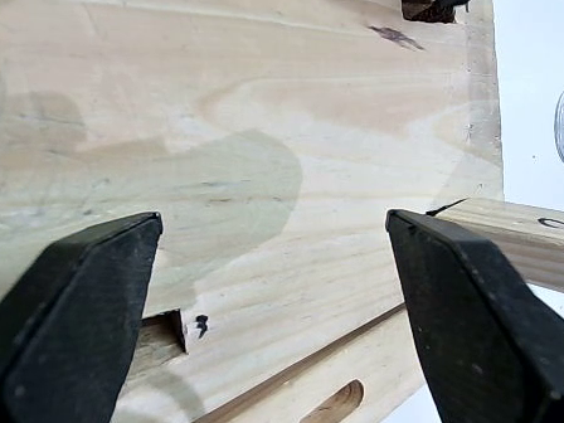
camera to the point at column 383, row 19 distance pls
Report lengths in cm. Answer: 16.0 centimeters
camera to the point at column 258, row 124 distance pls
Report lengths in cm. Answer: 12.7 centimeters
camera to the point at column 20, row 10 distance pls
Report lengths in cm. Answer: 9.0 centimeters
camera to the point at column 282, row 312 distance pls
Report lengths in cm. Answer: 13.5 centimeters
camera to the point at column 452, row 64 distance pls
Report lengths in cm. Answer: 18.9 centimeters
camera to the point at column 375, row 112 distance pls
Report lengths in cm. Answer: 15.9 centimeters
